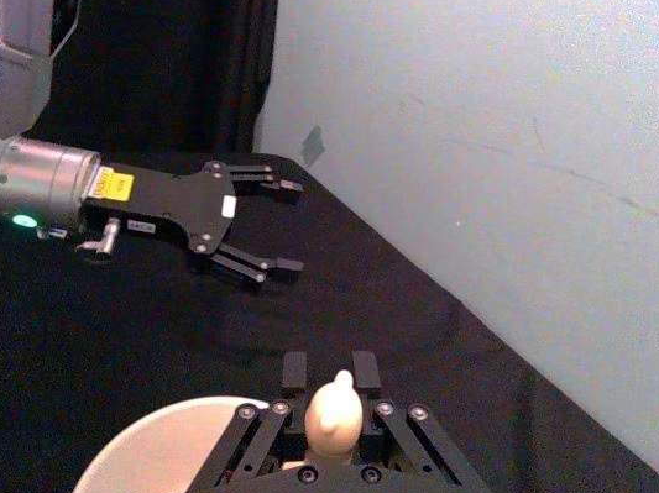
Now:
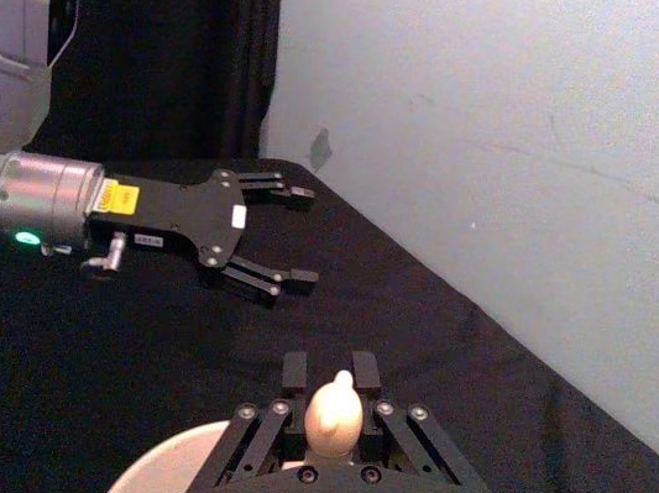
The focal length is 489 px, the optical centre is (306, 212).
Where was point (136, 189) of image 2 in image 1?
[131, 177]
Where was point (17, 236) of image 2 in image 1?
[15, 219]
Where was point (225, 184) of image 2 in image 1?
[217, 176]
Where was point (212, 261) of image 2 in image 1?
[201, 248]
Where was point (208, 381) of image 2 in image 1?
[195, 364]
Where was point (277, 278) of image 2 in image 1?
[264, 266]
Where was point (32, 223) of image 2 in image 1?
[30, 206]
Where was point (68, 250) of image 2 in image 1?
[63, 233]
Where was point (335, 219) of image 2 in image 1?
[325, 214]
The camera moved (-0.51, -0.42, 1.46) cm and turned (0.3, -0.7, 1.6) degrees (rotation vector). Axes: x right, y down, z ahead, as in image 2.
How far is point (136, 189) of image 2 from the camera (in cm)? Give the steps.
In image 1: (131, 177)
Lens distortion: small
Without the rotation = (131, 177) rotated by (-0.3, 0.7, -1.6) degrees = (137, 185)
Disparity in y = 185 − 189 = -4 px, too small to triangulate
Depth by eye ≈ 32.3 cm
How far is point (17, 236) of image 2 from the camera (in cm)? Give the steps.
In image 1: (15, 219)
Lens distortion: small
Without the rotation = (15, 219) rotated by (-0.3, 0.7, -1.6) degrees = (23, 229)
Disparity in y = 229 − 236 = -7 px, too small to triangulate
Depth by eye ≈ 30.0 cm
